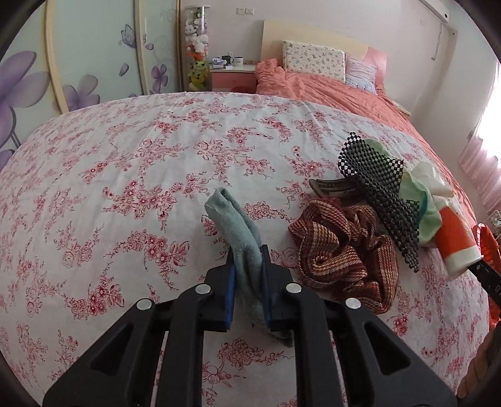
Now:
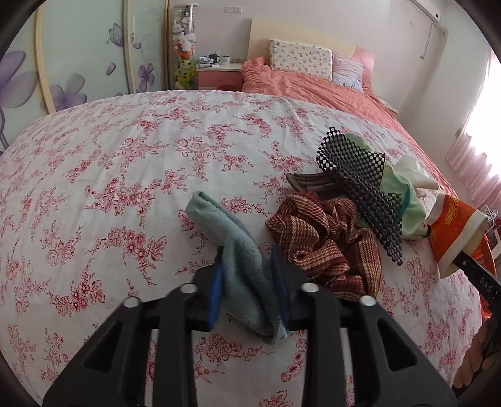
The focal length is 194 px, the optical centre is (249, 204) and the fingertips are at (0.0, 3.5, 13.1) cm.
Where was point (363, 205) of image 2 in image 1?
[382, 212]
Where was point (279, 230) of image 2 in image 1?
[301, 235]
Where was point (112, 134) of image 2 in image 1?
[129, 135]
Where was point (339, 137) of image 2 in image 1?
[359, 143]
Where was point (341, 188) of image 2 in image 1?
[363, 195]
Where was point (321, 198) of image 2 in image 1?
[343, 204]
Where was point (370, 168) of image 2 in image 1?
[389, 174]
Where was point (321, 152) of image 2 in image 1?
[342, 158]
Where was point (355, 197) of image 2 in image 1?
[375, 204]
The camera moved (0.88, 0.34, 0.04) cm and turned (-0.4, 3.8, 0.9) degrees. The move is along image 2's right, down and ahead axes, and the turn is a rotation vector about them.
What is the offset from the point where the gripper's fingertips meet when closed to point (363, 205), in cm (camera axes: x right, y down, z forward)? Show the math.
Match in image 1: (382, 212)
Lens distortion: too large to triangulate
Depth ≈ 13.8 cm
Right of the camera ≈ 9.2 cm
Down from the camera ≈ 0.1 cm
From the fingertips = (right, down, depth) − fingertips = (9.2, 0.1, 13.8) − (0.0, 3.5, 13.1) = (9.2, -3.4, 0.7) cm
Between the fingers? no
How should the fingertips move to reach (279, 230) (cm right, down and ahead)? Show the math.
Match in image 1: (301, 235)
Lens distortion: too large to triangulate
Depth ≈ 13.9 cm
Right of the camera = (x − centre x) × depth / focal length = (279 − 249) × 13.9 / 194 = 2.1 cm
Down from the camera = (y − centre y) × depth / focal length = (230 − 204) × 13.9 / 194 = 1.9 cm
From the fingertips = (right, down, depth) − fingertips = (2.1, 1.9, 13.9) − (0.0, 3.5, 13.1) = (2.1, -1.6, 0.8) cm
Between the fingers? maybe
